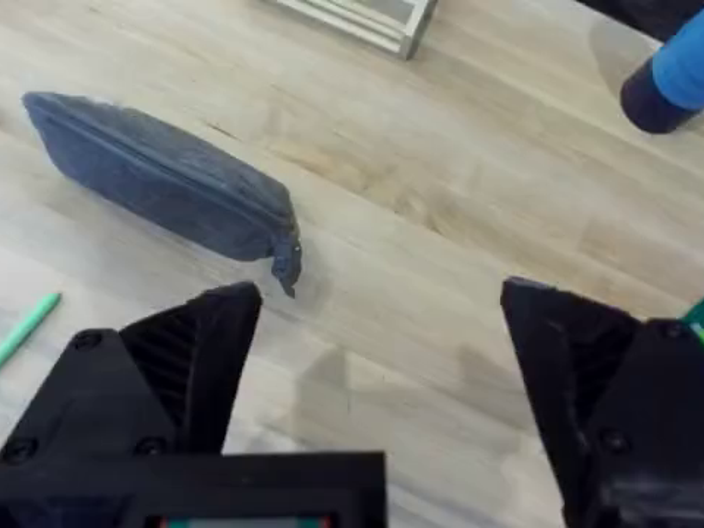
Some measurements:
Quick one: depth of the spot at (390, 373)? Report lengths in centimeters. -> 48.2 cm.
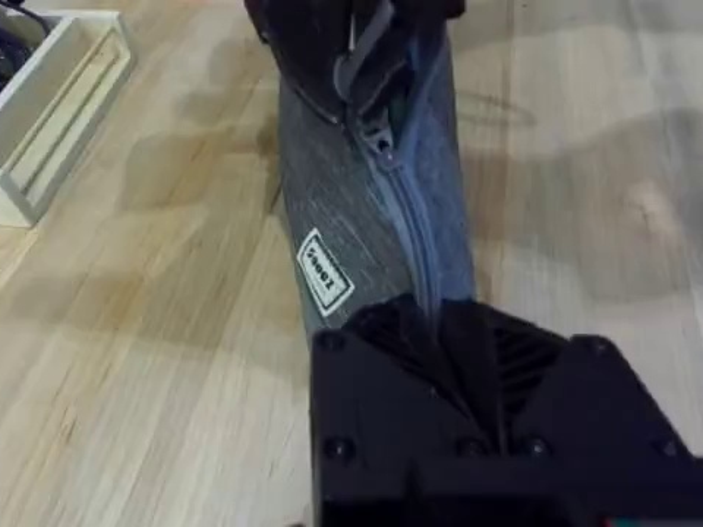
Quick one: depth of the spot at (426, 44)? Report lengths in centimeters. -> 20.7 cm.
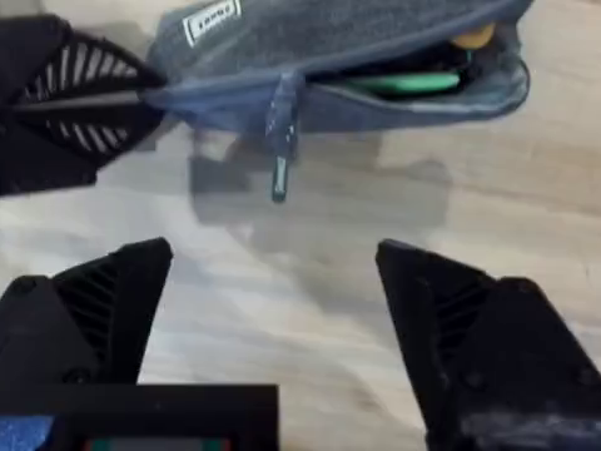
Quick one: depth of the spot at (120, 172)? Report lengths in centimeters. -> 34.0 cm.
